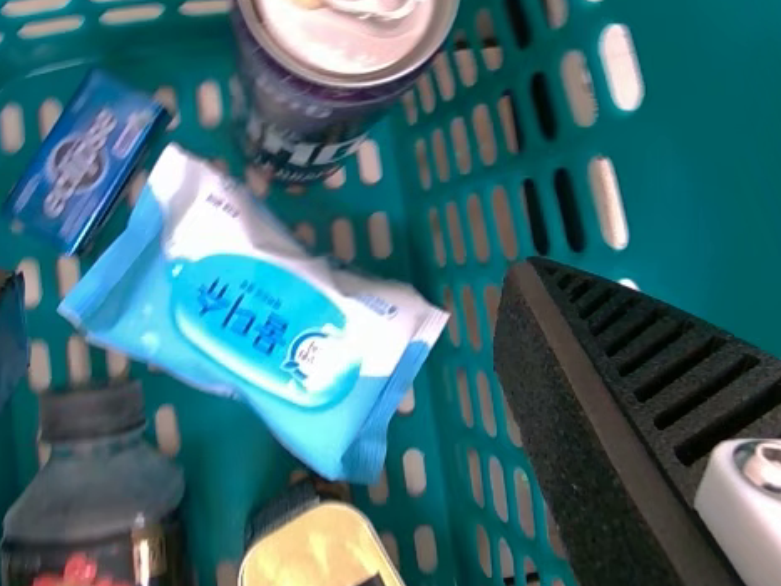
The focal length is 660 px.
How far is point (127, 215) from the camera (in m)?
0.291
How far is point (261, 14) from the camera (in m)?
0.159
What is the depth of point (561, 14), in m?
0.182
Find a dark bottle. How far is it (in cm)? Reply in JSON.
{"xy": [97, 531], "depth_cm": 22.6}
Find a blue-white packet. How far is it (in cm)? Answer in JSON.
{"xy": [273, 313], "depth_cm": 24.4}
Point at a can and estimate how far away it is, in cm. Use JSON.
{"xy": [340, 12], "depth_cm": 16.1}
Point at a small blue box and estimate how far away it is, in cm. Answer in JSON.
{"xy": [84, 159], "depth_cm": 27.6}
